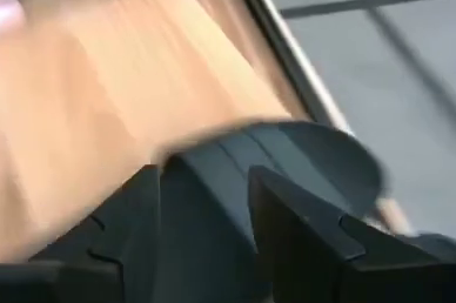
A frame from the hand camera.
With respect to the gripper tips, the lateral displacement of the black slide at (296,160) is 2.2 inches to the right.
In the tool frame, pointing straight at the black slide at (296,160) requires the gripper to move down.
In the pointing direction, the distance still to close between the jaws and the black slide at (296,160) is 3.8 inches.
